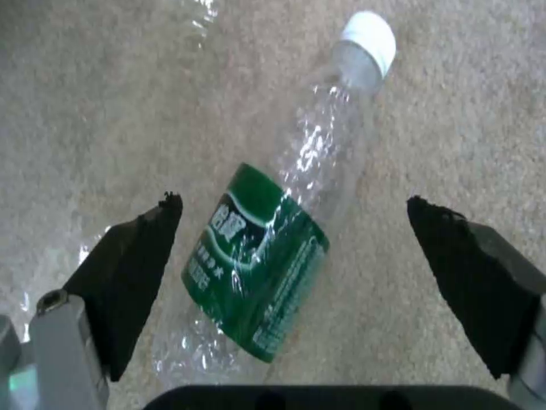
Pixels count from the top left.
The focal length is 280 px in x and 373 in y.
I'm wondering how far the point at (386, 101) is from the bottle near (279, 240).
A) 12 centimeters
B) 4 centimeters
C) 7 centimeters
A
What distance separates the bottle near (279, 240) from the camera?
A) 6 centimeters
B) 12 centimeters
B
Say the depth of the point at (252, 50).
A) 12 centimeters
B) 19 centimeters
B
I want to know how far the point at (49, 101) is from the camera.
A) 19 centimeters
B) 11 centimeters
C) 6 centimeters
A
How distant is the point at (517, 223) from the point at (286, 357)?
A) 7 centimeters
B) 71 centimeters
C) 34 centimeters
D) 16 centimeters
D
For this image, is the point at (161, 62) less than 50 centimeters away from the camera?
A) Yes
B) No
A
